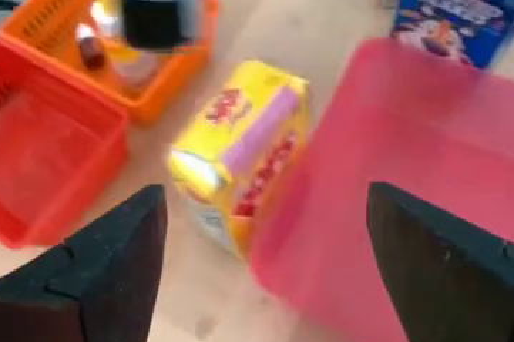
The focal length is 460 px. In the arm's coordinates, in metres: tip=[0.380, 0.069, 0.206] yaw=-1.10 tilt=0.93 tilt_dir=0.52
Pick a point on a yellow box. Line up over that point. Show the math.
Yellow box: pixel (239, 150)
Where the gripper would land: (263, 335)
Gap right in the image ≈ -0.008 m
Gap up in the image ≈ 0.063 m
Image right, in the arm's axes = (cos(yaw), sin(yaw)) = (cos(-1.10), sin(-1.10)) = (0.454, -0.891)
Image up, in the arm's axes = (-sin(yaw), cos(yaw)) = (0.891, 0.454)
Move = gap right · image right + gap up · image up = -0.008 · (0.454, -0.891) + 0.063 · (0.891, 0.454) = (0.053, 0.036) m
Goal = tip + move = (0.380, 0.069) + (0.053, 0.036) = (0.433, 0.105) m
Distance to move = √(0.053² + 0.036²) = 0.064 m
Already lined up (within 0.02 m)? 0.064 ≥ 0.02, so no
